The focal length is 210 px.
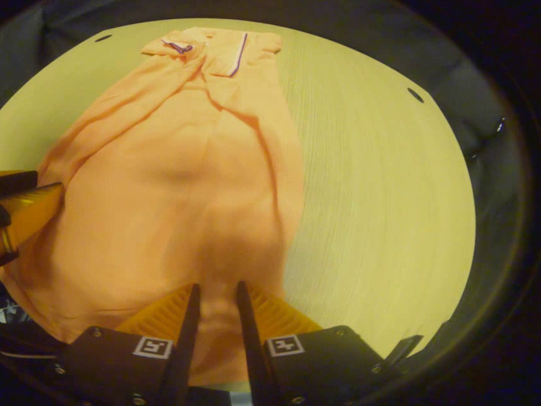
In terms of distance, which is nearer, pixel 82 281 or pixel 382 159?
pixel 82 281

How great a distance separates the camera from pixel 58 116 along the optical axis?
0.128m

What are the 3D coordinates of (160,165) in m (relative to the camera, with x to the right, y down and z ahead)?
(-0.086, -0.034, 0.142)

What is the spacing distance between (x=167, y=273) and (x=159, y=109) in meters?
0.173

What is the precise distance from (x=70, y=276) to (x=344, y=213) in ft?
0.794

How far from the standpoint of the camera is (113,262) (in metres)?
0.111

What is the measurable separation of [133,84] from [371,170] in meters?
0.287

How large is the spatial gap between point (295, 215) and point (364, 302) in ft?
0.370

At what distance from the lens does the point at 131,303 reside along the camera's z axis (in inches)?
4.16

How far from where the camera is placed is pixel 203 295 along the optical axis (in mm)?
123

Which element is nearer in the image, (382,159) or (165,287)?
(165,287)

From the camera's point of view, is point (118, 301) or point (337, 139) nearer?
point (118, 301)

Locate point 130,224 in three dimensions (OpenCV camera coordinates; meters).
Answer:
(-0.101, 0.019, 0.123)

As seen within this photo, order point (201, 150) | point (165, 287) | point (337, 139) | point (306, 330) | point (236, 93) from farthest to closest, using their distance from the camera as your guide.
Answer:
point (337, 139), point (236, 93), point (201, 150), point (165, 287), point (306, 330)

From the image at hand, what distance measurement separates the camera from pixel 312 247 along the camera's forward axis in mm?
152

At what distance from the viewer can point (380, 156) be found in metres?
0.209

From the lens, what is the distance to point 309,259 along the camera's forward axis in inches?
5.85

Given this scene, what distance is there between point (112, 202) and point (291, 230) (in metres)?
0.141

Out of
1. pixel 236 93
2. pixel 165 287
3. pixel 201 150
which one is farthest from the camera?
pixel 236 93

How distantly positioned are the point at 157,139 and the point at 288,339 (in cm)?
18.5

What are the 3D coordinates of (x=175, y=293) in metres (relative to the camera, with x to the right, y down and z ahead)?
(-0.059, 0.069, 0.113)

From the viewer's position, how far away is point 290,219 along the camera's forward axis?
151 mm

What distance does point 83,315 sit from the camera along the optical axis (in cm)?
8.8
